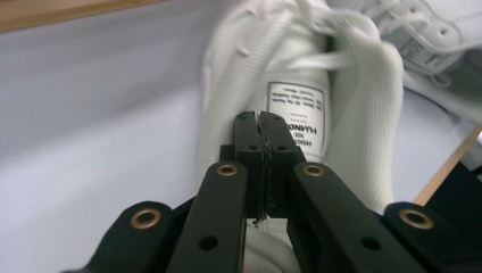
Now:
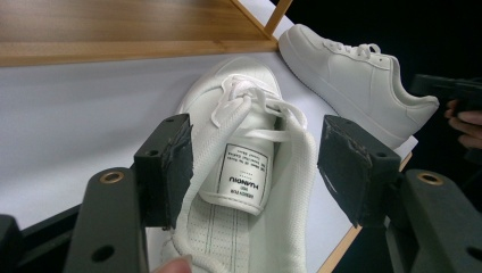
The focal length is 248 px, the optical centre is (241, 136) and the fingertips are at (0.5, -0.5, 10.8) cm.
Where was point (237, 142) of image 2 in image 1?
[280, 79]
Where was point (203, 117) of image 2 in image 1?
[230, 52]
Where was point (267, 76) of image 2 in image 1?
out of view
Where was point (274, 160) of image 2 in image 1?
[331, 95]
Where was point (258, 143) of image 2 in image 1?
[308, 76]
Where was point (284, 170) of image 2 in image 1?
[349, 104]
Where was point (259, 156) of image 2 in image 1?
[312, 92]
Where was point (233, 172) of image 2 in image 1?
[282, 116]
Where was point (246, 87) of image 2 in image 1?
[283, 1]
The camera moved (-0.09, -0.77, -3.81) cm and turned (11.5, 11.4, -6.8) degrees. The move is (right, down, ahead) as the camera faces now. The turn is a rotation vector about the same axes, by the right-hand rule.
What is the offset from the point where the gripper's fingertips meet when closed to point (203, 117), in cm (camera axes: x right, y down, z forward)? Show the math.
Match in image 1: (230, 52)
Lens distortion: small
Corrected for the turn = (230, 52) rotated by (-11.5, -11.4, 6.8) degrees = (188, 100)
Disparity in y = 100 - 117 = -17 px
Pixels from centre = 100 - 136 = -36 px
Depth = (focal length · move down - pixels from centre · move ahead) / disparity = (248 · (-0.77) - (-36) · (-3.81)) / (-17) = (-190.96 - 137.16) / (-17) = -328.12 / (-17) = 19.3 cm
Right of the camera = (x - centre x) · depth / focal length = (203 - 241) · 19.3 / 248 = -3.0 cm
Down from the camera = (y - centre y) · depth / focal length = (117 - 136) · 19.3 / 248 = -1.5 cm
Offset = (right, down, depth) - fingertips = (-3.0, -1.5, 19.3) - (0.5, -0.5, 10.8) = (-3.5, -1.0, 8.5) cm
Would the fingertips close on that exact spot? no
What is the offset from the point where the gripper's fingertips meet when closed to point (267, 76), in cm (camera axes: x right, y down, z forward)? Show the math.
Match in image 1: out of view, so can't triangulate
Depth by eye ≈ 27.1 cm
Right of the camera = (x - centre x) · depth / focal length = (267 - 241) · 27.1 / 248 = 2.8 cm
Down from the camera = (y - centre y) · depth / focal length = (76 - 136) · 27.1 / 248 = -6.6 cm
Offset = (right, down, depth) - fingertips = (2.8, -6.6, 27.1) - (0.5, -0.5, 10.8) = (2.3, -6.1, 16.3) cm
Would the fingertips close on that exact spot? no
